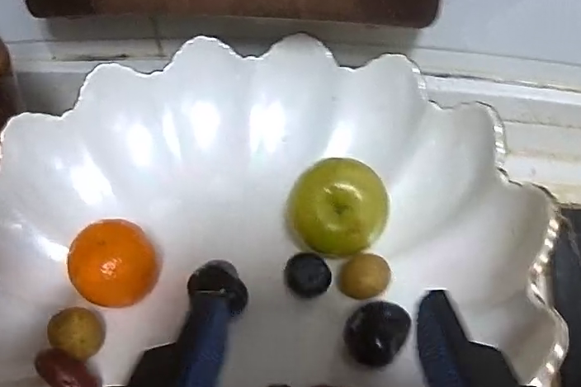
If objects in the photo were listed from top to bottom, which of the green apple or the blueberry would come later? the blueberry
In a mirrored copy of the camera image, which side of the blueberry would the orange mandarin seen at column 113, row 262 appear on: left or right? right
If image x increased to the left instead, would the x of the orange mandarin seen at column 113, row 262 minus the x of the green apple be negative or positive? positive
